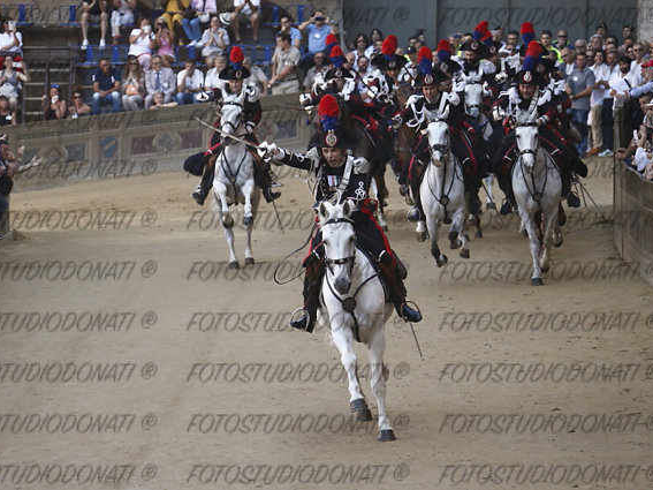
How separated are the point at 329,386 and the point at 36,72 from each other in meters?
22.4

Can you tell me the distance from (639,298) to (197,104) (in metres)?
17.1

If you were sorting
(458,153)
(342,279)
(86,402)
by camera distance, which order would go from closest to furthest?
(342,279)
(86,402)
(458,153)

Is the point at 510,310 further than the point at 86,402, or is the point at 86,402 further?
the point at 510,310

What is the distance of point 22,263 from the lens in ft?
66.3

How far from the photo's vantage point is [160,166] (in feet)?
103

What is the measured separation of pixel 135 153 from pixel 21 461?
21399mm

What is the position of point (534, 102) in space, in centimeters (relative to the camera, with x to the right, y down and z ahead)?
(302, -207, 1748)

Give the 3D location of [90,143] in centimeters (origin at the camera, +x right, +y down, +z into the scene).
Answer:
(-603, -259, 3073)

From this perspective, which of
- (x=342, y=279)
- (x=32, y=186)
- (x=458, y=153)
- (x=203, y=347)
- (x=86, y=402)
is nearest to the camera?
(x=342, y=279)

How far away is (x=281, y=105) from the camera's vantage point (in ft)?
98.3

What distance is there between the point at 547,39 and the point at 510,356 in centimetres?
1631

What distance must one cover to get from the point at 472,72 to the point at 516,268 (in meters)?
4.07

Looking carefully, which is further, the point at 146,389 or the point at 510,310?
the point at 510,310

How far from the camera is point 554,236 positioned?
64.0ft

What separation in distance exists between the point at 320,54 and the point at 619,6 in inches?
487

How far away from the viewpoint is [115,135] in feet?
101

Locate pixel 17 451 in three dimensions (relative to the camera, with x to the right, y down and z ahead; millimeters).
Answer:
(-2740, 1830, 10681)

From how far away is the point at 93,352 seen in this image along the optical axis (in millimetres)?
14501

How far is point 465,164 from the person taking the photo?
1772cm

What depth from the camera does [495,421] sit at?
36.9 ft

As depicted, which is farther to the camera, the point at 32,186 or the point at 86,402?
the point at 32,186

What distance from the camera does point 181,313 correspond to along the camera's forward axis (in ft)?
54.2
